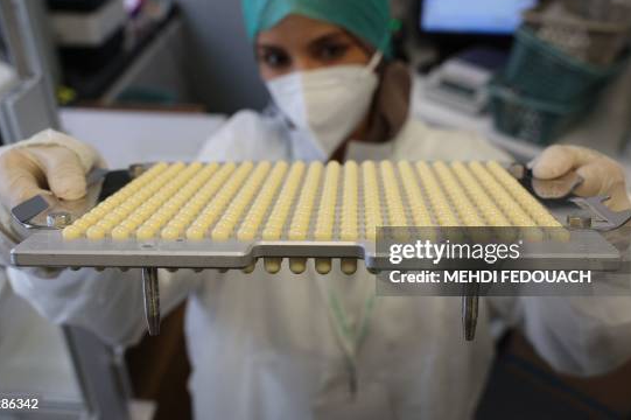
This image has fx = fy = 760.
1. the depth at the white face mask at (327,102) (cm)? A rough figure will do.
About 94 centimeters
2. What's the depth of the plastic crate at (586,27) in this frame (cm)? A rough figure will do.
About 142 centimeters
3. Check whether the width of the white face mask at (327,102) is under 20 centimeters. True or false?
True
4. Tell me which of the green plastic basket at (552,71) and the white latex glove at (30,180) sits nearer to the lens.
The white latex glove
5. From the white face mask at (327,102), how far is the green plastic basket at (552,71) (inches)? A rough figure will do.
About 28 inches
